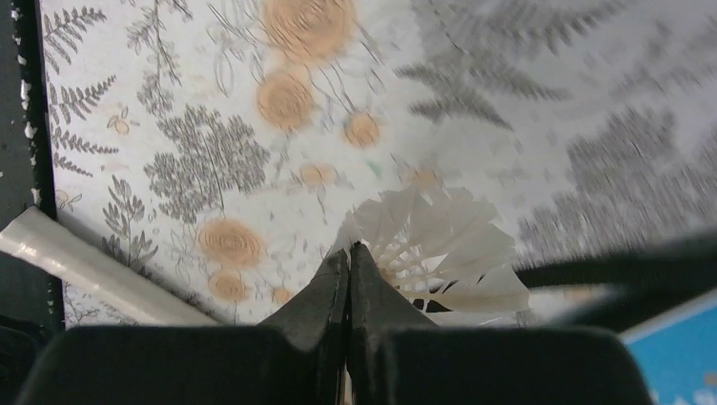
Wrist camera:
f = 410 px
[request] Estimate the distance that separates the spot at pixel (255, 32) and the spot at pixel (250, 183). I need it in inches. A rough figure will do.
[reply] 3 inches
[request] Is the spot at pixel (266, 143) farther from the camera than the spot at pixel (255, 32)? Return a boolean.
[reply] True
[request] Can you tell how far the spot at pixel (250, 183) is from the camera, in inches? A rough figure will do.
[reply] 9 inches
[request] Quick check: how far is the spot at pixel (266, 143) from the spot at pixel (32, 78), in inches? A rough figure will do.
[reply] 5 inches
[request] Now determine: the spot at pixel (683, 161) or the spot at pixel (395, 399), which is farther from the camera?
[reply] The spot at pixel (683, 161)
